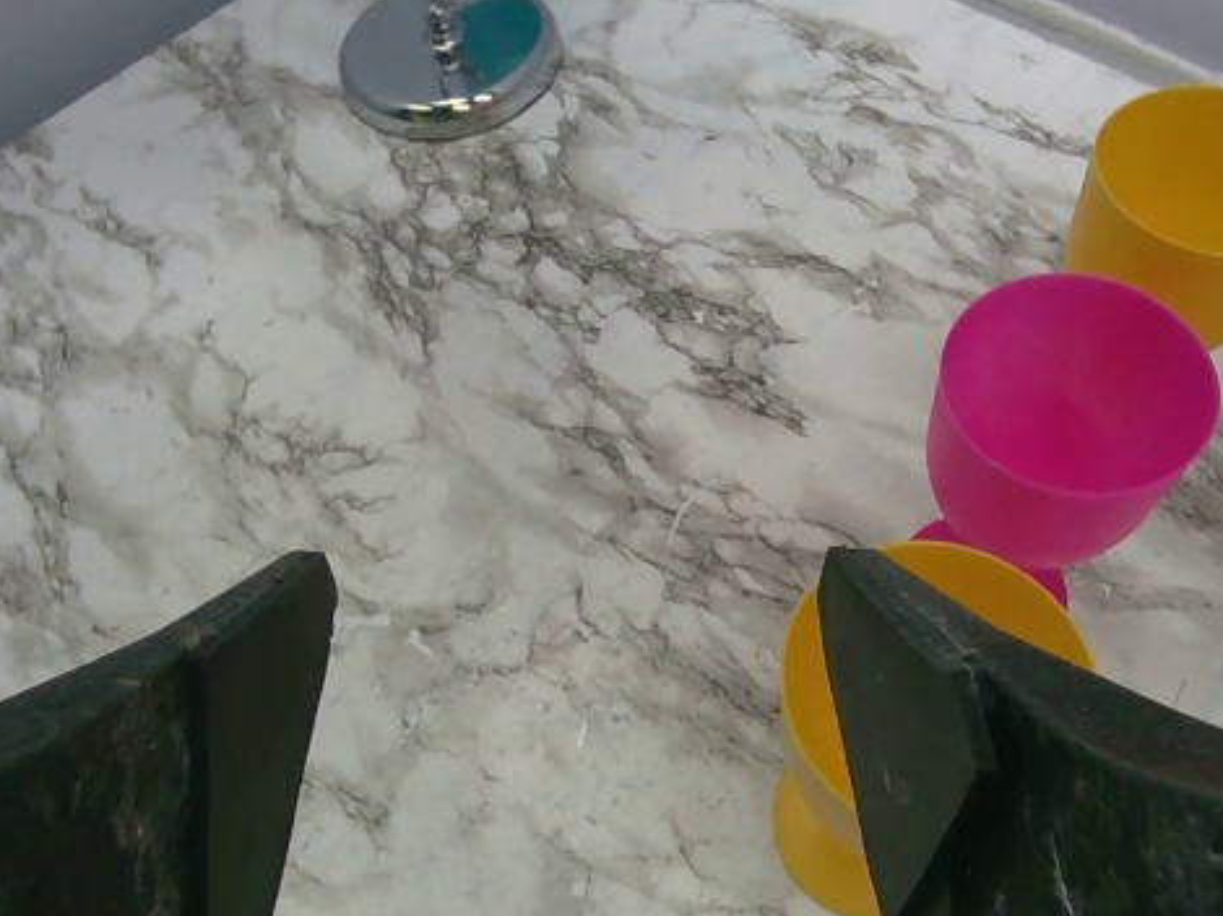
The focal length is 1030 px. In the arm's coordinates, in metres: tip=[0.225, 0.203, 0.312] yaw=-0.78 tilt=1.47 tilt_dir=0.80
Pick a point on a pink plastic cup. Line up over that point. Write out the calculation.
Pink plastic cup: at (1075, 391)
Spot straight below the gripper: (672, 913)
Offset right in the image ≈ 0.156 m
Offset up in the image ≈ 0.147 m
Image right, in the arm's axes = (cos(yaw), sin(yaw)) = (cos(-0.78), sin(-0.78)) = (0.711, -0.703)
Image up, in the arm's axes = (-sin(yaw), cos(yaw)) = (0.703, 0.711)
Move = offset right × image right + offset up × image up = 0.156 × (0.711, -0.703) + 0.147 × (0.703, 0.711) = (0.214, -0.005) m
Target = tip + move = (0.225, 0.203) + (0.214, -0.005) = (0.439, 0.198) m
Distance to move = √(0.214² + (-0.005)²) = 0.214 m
Lined up before the move (within 0.02 m)? 0.214 ≥ 0.02, so no
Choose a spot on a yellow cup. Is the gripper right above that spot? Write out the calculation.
Yellow cup: at (1208, 196)
Spot straight below the gripper: (672, 913)
Offset right in the image ≈ 0.220 m
Offset up in the image ≈ 0.222 m
Image right, in the arm's axes = (cos(yaw), sin(yaw)) = (cos(-0.78), sin(-0.78)) = (0.711, -0.703)
Image up, in the arm's axes = (-sin(yaw), cos(yaw)) = (0.703, 0.711)
Move = offset right × image right + offset up × image up = 0.220 × (0.711, -0.703) + 0.222 × (0.703, 0.711) = (0.312, 0.003) m
Target = tip + move = (0.225, 0.203) + (0.312, 0.003) = (0.537, 0.206) m
Distance to move = √(0.312² + 0.003²) = 0.312 m
Lined up (within 0.02 m)? 0.312 ≥ 0.02, so no
